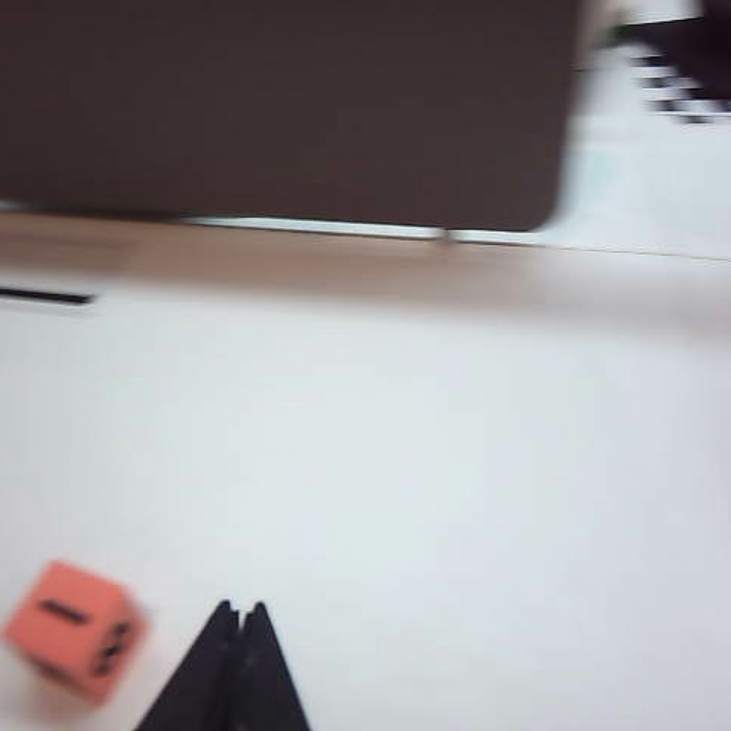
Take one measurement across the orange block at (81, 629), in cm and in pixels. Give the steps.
Actual size ≈ 7.2 cm
Endpoints: (25, 596), (129, 658)
Size in the image = √((129 − 25)² + (658 − 596)²) = 121 px
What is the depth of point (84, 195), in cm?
71.8
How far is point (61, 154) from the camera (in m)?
0.683
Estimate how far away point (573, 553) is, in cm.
43.2
